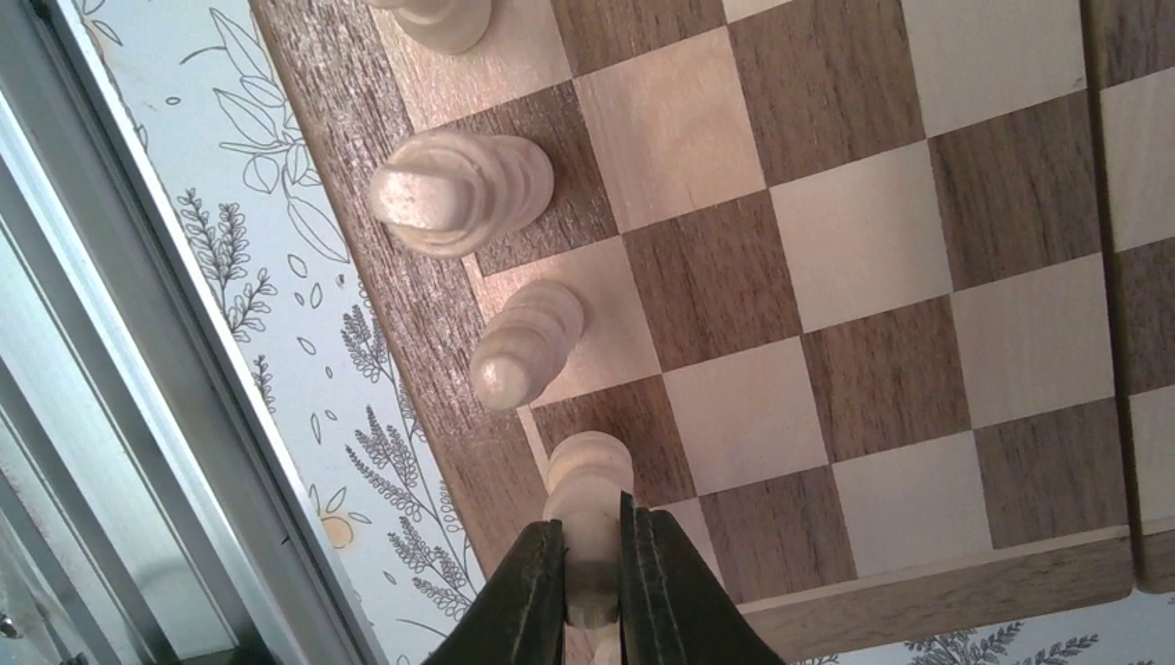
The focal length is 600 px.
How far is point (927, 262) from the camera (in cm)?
11.7
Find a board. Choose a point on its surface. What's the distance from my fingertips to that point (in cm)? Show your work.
Where the fingertips would meet: pixel (602, 549), depth: about 9.5 cm
Board: pixel (818, 229), depth: about 11.6 cm
Forward = object depth - fingertip depth = 11.6 - 9.5 = 2.1 cm
Right of the fingertips: about 4.3 cm
Down from the fingertips: about -5.5 cm
Straight-line distance = sqrt(forward^2 + right^2 + down^2) = sqrt(2.1^2 + 4.3^2 + (-5.5)^2) = 7.3 cm
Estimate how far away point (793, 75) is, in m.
0.109
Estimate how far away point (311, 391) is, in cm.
16.2
